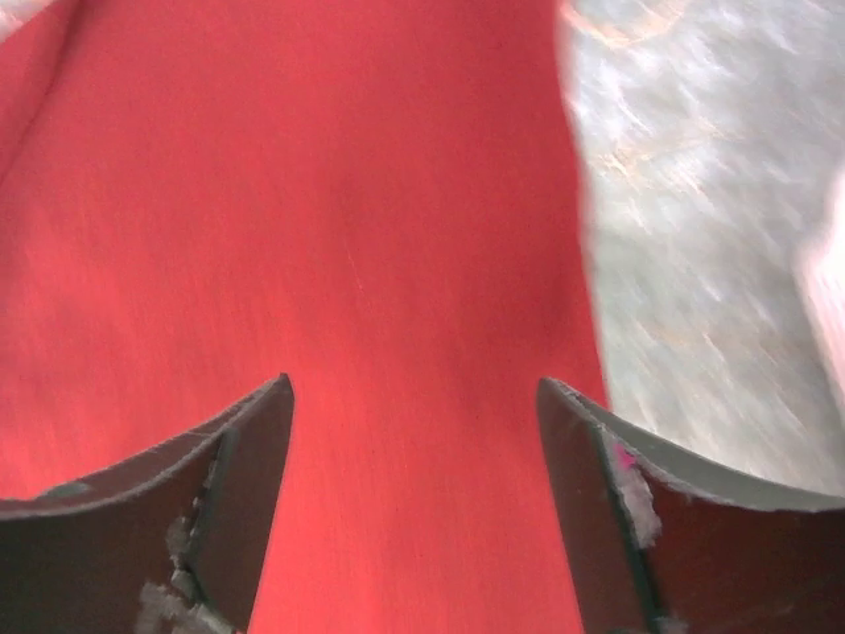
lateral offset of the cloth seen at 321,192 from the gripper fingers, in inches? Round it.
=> left by 2
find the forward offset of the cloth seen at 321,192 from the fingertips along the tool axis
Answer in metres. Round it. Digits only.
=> 0.16
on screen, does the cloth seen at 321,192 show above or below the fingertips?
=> above
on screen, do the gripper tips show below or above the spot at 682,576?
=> above
